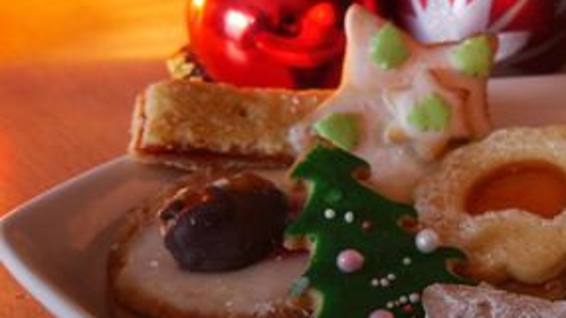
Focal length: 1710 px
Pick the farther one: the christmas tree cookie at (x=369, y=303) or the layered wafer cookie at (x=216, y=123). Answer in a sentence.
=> Seen from the camera, of the christmas tree cookie at (x=369, y=303) and the layered wafer cookie at (x=216, y=123) the further one is the layered wafer cookie.
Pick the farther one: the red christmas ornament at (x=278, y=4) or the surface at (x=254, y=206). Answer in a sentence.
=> Seen from the camera, of the red christmas ornament at (x=278, y=4) and the surface at (x=254, y=206) the further one is the red christmas ornament at (x=278, y=4).
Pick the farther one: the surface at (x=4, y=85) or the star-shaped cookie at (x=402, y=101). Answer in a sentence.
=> Seen from the camera, of the surface at (x=4, y=85) and the star-shaped cookie at (x=402, y=101) the further one is the surface at (x=4, y=85).
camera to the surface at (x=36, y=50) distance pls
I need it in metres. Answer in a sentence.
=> Along the camera's viewing axis, the surface at (x=36, y=50) is 0.537 metres out.
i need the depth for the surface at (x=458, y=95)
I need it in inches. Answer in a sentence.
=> The distance from the camera to the surface at (x=458, y=95) is 16.7 inches.
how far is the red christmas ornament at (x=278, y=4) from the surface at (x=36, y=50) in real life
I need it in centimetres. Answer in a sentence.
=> The distance from the surface at (x=36, y=50) to the red christmas ornament at (x=278, y=4) is 10.5 centimetres.
